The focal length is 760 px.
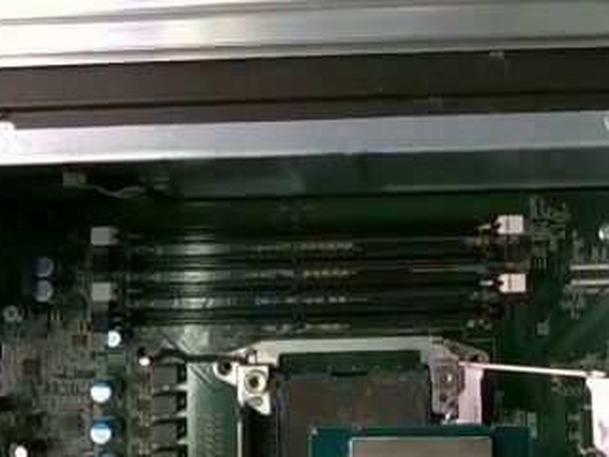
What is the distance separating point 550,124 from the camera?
0.134 metres

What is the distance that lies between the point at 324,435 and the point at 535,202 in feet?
0.522

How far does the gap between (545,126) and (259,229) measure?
6.61 inches

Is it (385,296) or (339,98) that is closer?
(339,98)

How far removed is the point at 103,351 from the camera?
11.58 inches

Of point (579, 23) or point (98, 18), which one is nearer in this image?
point (579, 23)

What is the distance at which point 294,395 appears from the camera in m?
0.283

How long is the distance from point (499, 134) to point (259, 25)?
208mm

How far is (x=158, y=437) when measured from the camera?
0.928 feet

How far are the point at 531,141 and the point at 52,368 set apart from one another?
223mm

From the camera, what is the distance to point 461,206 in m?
0.281

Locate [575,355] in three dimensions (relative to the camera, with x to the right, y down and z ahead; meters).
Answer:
(0.101, 0.047, 0.274)

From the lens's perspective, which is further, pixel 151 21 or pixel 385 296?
pixel 151 21

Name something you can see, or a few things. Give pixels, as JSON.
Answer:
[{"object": "thin wire lever", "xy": [530, 370]}]

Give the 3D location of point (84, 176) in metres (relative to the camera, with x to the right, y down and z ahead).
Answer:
(-0.073, -0.018, 0.257)

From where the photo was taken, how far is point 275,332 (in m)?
0.287

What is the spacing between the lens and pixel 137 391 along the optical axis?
0.956ft

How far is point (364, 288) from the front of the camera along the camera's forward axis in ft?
0.928
